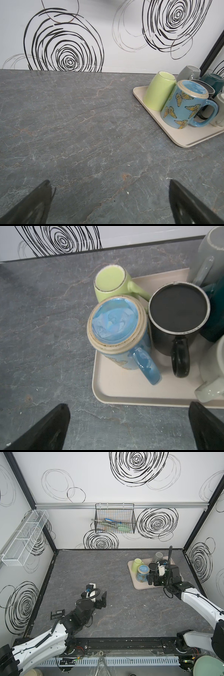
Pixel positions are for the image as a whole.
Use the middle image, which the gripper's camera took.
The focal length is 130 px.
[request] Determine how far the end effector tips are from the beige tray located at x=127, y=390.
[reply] That's about 0.149 m.
